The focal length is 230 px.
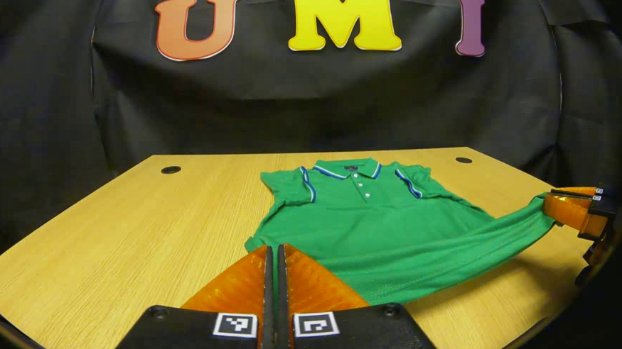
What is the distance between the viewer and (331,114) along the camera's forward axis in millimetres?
620

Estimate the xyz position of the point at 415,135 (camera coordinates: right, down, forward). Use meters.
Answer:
(0.343, -0.135, 0.676)

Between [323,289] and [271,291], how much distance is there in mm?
21

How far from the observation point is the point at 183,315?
50 mm

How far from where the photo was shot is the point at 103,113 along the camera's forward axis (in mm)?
517

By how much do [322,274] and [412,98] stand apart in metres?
0.694

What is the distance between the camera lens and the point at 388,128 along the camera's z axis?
65.4 centimetres

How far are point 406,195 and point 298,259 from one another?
0.897 feet

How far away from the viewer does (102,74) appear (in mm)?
463

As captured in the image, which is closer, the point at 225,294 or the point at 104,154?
the point at 225,294

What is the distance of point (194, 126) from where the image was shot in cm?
59.4

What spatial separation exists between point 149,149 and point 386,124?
75.7 cm

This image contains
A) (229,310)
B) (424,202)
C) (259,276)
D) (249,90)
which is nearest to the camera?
(229,310)

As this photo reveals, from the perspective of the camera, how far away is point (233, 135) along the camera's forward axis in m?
0.619

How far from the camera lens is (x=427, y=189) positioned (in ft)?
1.120

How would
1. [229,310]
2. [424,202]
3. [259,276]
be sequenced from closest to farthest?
[229,310] → [259,276] → [424,202]

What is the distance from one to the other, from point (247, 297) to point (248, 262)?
0.032 metres

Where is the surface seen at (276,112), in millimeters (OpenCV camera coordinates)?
(-94, -196, 603)

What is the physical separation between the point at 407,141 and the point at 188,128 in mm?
684

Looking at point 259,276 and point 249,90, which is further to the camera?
point 249,90

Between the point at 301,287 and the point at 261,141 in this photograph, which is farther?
the point at 261,141

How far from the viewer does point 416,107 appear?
2.093 ft

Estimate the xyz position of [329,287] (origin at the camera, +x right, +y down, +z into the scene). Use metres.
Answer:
(0.009, 0.052, 0.082)
